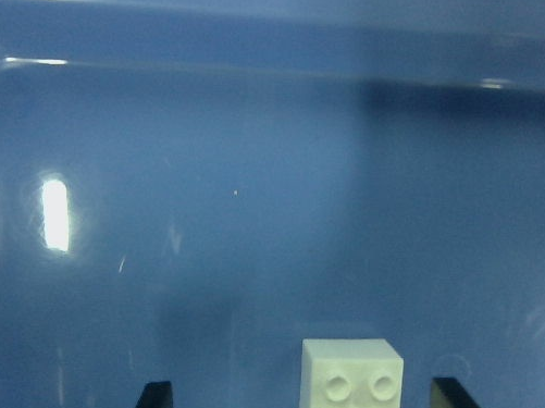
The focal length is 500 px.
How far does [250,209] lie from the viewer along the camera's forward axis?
0.182 m

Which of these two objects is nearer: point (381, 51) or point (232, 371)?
point (381, 51)

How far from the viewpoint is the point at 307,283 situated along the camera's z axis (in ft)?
0.619

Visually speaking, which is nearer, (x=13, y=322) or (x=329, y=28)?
(x=329, y=28)

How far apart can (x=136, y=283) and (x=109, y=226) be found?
0.023 m

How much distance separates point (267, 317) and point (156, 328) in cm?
4.1

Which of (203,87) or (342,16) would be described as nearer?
(342,16)

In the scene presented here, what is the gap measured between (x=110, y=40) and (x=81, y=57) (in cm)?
1.7

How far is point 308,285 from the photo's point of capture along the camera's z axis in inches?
7.44

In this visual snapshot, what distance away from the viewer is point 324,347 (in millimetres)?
183

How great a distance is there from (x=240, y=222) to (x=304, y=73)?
5.7 centimetres

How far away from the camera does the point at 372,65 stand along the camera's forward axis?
17.1cm

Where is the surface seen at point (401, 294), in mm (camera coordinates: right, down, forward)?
(50, 35, 195)

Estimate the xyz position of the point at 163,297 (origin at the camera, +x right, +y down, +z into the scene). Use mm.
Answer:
(-40, 34, 182)

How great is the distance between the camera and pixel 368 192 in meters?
0.188

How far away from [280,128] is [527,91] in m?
0.092

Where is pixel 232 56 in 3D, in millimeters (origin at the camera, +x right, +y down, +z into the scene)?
(-13, -49, 169)

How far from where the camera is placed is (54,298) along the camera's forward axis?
0.176m

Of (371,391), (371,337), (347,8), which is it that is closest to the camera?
(347,8)

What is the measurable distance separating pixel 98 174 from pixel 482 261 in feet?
0.486

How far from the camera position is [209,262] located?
18.3cm

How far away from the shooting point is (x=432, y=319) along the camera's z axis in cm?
19.8

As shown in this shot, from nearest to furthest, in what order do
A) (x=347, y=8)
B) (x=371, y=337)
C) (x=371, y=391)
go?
(x=347, y=8) < (x=371, y=391) < (x=371, y=337)
